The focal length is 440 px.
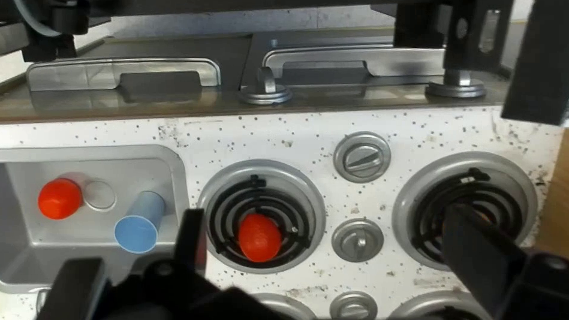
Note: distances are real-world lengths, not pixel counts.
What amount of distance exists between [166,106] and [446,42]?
29.2cm

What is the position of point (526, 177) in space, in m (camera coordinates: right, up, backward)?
(0.224, -0.017, -0.427)

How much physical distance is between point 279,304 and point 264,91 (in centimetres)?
24.9

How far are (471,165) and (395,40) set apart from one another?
7.98 inches

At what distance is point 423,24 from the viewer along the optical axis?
254 millimetres

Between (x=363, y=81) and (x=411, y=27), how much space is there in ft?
0.651

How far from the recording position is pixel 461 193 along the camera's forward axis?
0.436 m

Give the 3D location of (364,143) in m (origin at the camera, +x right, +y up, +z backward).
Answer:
(0.077, 0.016, -0.435)

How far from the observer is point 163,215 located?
0.500 meters

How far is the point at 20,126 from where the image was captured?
415mm

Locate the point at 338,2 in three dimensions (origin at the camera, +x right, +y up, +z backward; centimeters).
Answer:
(2.9, 8.6, -24.6)

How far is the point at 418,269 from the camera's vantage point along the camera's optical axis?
49.8cm

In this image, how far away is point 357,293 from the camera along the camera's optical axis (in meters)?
0.516

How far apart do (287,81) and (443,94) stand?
154mm

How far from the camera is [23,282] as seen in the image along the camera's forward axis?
0.500 meters

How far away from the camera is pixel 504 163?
436 mm

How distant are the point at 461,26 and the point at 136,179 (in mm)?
404

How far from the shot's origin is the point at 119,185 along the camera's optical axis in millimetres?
514
